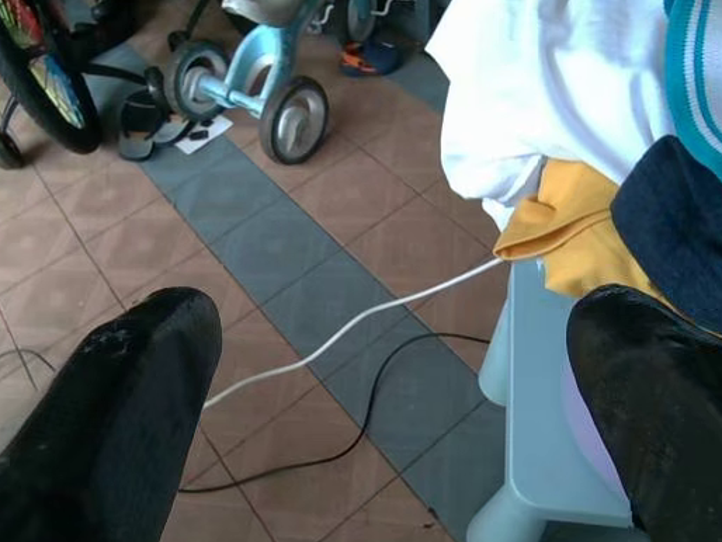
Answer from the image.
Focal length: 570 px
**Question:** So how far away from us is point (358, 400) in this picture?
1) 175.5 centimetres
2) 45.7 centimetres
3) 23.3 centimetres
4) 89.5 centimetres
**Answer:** 4

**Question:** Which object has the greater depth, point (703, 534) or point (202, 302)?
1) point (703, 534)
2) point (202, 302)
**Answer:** 2

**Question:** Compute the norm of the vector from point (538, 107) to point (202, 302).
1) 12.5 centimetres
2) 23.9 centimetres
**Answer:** 2

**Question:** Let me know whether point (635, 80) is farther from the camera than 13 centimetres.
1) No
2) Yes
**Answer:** 2

